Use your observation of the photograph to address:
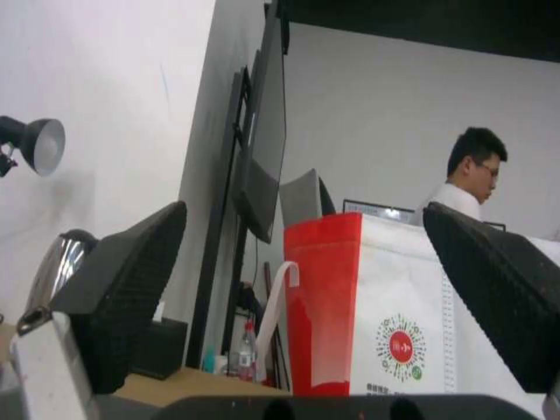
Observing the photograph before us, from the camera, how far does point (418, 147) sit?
310.5cm

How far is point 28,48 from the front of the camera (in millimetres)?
1023

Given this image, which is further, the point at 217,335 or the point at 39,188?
the point at 217,335

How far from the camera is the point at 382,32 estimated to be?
347.4cm

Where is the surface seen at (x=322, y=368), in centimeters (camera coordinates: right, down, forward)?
(4.5, 13.0, 30.8)

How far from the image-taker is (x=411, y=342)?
0.931 feet

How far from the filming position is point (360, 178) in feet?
10.050

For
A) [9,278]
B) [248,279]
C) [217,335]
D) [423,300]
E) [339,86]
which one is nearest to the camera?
[423,300]

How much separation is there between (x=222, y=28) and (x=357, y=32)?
9.432 feet

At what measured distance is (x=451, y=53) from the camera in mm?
3344

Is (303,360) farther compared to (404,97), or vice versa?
(404,97)

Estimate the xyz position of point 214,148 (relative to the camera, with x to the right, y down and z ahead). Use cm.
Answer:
(-28.2, -19.6, 120.1)

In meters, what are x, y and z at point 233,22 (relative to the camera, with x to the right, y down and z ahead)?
(-0.212, -0.618, 1.238)

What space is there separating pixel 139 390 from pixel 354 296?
21.33 inches

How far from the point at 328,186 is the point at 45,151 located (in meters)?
2.581

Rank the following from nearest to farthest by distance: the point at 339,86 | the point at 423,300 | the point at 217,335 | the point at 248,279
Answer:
the point at 423,300, the point at 217,335, the point at 248,279, the point at 339,86

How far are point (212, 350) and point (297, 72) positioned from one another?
2.755m

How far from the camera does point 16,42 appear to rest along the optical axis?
1.028 m

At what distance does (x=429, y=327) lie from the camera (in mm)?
288

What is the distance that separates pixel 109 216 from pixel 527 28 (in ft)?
14.230

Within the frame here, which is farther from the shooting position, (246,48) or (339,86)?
(339,86)

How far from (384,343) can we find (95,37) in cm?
121.3

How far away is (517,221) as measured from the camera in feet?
9.462
